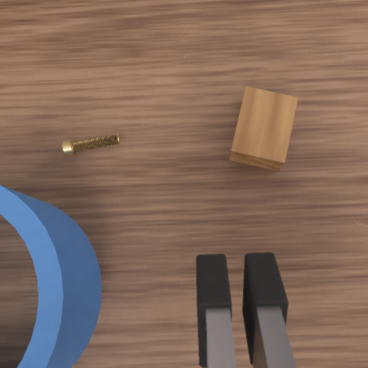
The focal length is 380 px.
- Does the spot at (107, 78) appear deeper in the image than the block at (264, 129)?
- Yes.
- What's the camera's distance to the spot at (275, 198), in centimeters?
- Maybe 18.1 centimeters.
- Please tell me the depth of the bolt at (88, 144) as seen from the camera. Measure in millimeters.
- I'd say 186 millimeters.
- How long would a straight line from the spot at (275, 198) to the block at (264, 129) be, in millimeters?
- Around 34 millimeters, point to point.
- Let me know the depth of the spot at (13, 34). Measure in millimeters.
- The camera is 208 millimeters from the spot at (13, 34).
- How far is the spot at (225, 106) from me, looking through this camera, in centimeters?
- The depth is 19.2 centimeters.
